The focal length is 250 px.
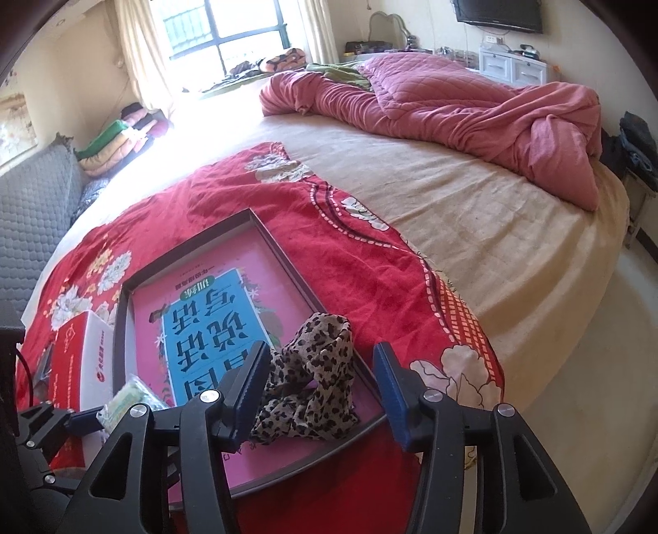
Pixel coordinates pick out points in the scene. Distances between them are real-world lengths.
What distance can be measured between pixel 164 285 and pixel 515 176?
0.603 metres

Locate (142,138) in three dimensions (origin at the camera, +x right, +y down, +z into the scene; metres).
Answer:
(-1.368, -1.074, 1.313)

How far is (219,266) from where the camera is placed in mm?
304

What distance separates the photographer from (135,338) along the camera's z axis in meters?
0.250

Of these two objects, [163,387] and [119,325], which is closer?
[163,387]

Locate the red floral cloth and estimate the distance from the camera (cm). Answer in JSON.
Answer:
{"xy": [350, 267], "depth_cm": 26.0}

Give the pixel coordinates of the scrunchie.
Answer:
(313, 390)

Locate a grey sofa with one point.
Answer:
(33, 214)

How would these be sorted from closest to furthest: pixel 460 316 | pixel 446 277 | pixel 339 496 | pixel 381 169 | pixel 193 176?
pixel 339 496 < pixel 460 316 < pixel 446 277 < pixel 381 169 < pixel 193 176

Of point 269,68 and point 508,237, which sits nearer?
point 508,237

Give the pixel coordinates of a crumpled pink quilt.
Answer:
[473,107]

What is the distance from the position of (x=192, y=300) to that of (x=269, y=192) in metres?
0.204

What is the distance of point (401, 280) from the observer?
230mm

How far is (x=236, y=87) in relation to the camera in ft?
6.820

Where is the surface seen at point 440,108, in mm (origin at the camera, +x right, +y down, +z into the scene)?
(257, -382, 420)

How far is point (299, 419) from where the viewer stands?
0.492 ft

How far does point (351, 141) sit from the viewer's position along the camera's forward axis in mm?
536

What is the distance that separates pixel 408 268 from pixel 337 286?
73 millimetres

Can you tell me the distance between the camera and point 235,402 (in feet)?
0.239

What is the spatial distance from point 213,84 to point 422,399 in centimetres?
347.8

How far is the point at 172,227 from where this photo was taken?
412mm
